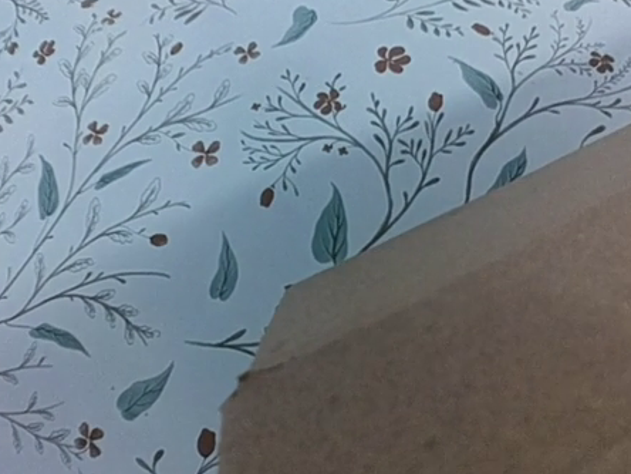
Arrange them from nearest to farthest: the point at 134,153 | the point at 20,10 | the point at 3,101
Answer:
the point at 134,153 < the point at 3,101 < the point at 20,10

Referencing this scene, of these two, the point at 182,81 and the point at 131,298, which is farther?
the point at 182,81

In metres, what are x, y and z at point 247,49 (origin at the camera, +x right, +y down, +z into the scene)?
(-0.033, -0.089, 0.219)

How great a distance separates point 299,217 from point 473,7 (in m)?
0.135

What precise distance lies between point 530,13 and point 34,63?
273 millimetres

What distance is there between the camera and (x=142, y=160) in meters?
0.210

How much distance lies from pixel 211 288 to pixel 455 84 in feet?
0.445

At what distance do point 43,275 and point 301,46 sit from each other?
16.1 cm

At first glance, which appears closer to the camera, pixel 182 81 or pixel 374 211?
pixel 374 211

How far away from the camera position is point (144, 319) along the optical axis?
18.9 centimetres

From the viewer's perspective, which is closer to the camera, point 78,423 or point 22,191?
point 78,423

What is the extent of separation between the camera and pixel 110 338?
189 millimetres

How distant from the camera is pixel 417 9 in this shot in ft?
0.704

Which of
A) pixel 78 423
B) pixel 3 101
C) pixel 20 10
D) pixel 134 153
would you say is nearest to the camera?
pixel 78 423

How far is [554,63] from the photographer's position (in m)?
0.199

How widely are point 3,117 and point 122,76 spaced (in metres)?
0.080

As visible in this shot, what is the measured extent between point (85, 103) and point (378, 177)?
0.153 meters

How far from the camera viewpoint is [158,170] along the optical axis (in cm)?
20.7

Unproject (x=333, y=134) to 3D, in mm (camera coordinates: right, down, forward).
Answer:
(7, -43, 201)

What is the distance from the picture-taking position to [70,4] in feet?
0.815

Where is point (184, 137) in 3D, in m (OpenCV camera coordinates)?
(-0.059, -0.044, 0.210)

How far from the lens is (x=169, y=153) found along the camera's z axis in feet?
0.684

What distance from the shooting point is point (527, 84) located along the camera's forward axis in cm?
19.7
